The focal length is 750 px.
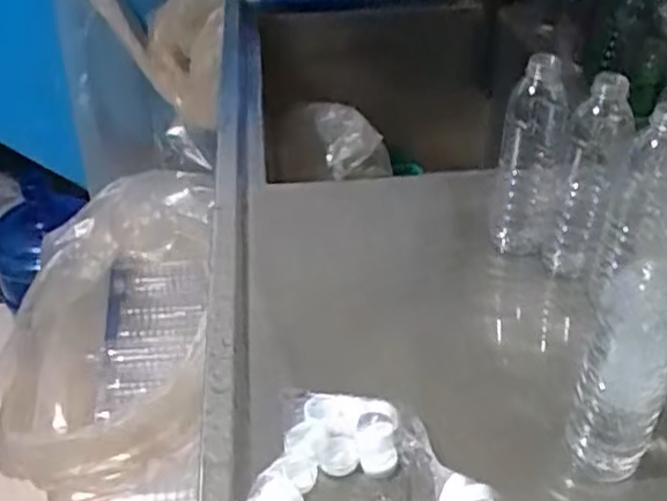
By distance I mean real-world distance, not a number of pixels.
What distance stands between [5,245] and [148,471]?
0.78m

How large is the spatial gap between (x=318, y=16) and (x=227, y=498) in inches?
41.56

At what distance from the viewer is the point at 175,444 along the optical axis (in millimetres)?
1180

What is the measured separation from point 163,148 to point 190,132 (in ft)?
0.38

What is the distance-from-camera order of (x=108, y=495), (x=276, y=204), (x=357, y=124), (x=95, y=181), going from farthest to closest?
1. (x=95, y=181)
2. (x=357, y=124)
3. (x=108, y=495)
4. (x=276, y=204)

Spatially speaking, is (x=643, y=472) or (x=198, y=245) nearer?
(x=643, y=472)

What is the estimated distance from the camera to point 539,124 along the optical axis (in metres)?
0.73

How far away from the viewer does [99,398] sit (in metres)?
1.34

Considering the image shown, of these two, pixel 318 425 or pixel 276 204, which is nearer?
pixel 318 425

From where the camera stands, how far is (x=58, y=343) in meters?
1.35

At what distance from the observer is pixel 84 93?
1.85 metres

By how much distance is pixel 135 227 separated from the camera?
1.30 m

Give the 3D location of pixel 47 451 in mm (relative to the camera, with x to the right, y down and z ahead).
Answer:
(-393, 277, 1060)

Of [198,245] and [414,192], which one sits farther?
[198,245]

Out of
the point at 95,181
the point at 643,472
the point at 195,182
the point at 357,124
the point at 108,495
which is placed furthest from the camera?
the point at 95,181

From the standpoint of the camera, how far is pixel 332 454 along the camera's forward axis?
585mm

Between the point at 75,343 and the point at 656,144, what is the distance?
1.07m

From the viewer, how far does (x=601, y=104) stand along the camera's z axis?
66.0 cm

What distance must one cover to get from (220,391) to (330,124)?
0.71m

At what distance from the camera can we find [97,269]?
131.5 centimetres

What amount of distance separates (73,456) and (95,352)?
33.2cm

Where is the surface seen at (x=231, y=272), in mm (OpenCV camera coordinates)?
(-104, 23, 780)

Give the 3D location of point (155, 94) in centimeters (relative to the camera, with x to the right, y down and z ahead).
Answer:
(-41.7, -36.6, 178.9)
